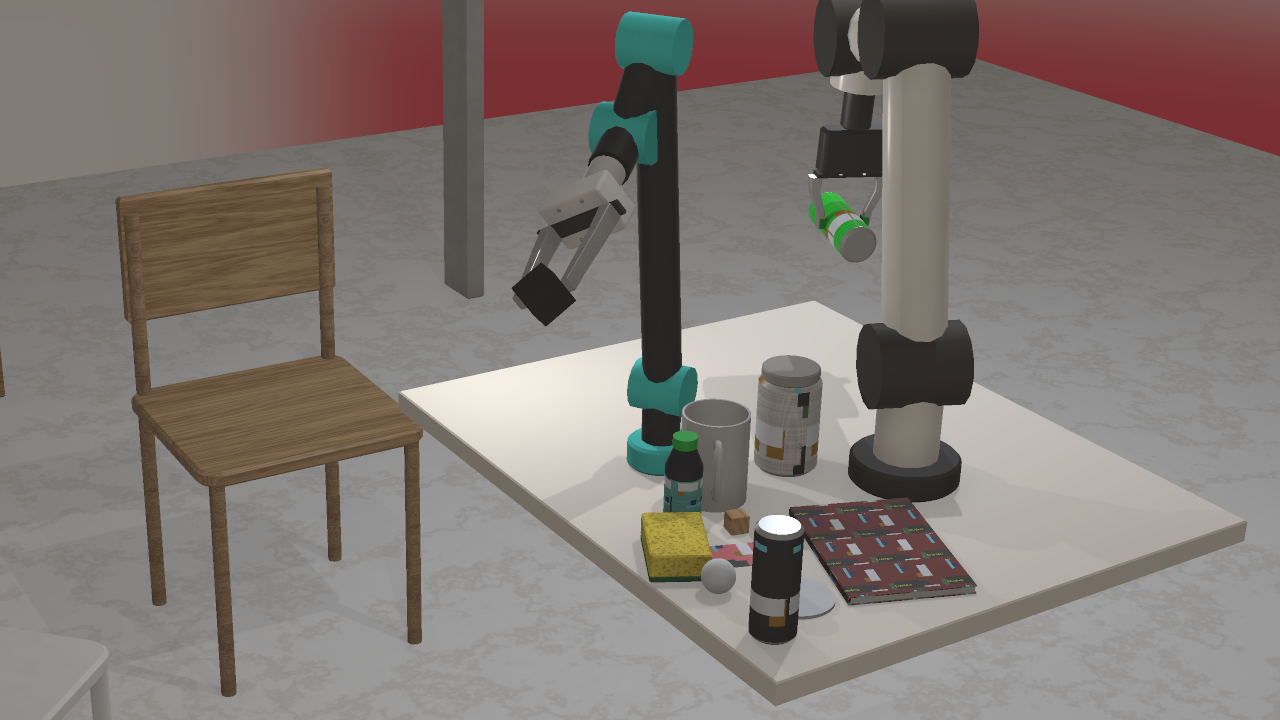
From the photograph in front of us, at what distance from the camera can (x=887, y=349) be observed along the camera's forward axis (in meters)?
2.35

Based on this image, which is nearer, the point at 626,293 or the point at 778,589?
the point at 778,589

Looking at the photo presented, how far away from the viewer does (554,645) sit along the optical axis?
3.77 meters

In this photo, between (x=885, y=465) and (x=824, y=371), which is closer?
(x=885, y=465)

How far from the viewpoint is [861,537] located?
7.520 ft

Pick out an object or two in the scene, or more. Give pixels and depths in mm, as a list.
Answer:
- cube (736,521): 2302 mm
- bottle (683,475): 2271 mm

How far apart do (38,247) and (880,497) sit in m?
3.98

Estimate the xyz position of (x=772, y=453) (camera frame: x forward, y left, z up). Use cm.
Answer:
(244.6, -16.8, -11.8)

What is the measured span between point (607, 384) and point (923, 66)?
0.68 m

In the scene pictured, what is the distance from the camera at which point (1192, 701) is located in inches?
143.92

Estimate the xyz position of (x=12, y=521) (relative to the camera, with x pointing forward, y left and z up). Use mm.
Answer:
(4170, 1354, -349)

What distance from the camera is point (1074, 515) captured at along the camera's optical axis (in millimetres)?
2386

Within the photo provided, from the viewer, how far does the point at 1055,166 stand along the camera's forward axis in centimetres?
687.1

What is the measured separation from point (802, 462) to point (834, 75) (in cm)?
51.8

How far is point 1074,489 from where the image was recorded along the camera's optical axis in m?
2.45

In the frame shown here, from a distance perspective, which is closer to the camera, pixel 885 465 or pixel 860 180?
pixel 885 465

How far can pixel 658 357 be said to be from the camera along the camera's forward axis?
2.40 meters

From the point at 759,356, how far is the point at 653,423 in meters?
0.43
